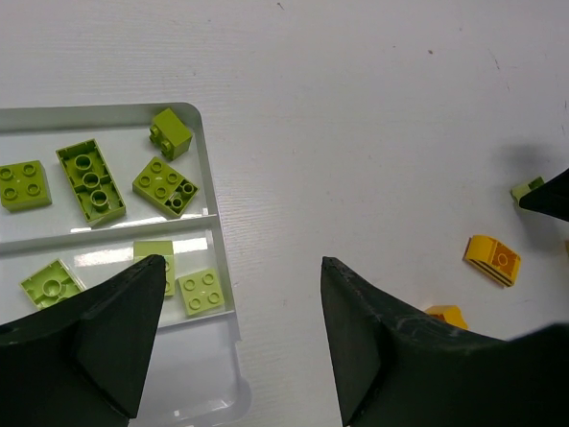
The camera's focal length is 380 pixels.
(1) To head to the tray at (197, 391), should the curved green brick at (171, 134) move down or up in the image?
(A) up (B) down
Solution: B
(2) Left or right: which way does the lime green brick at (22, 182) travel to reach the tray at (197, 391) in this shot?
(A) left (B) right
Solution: B
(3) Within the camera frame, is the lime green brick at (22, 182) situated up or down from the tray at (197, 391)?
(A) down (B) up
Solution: B
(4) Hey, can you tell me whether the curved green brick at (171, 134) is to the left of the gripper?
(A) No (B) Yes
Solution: B
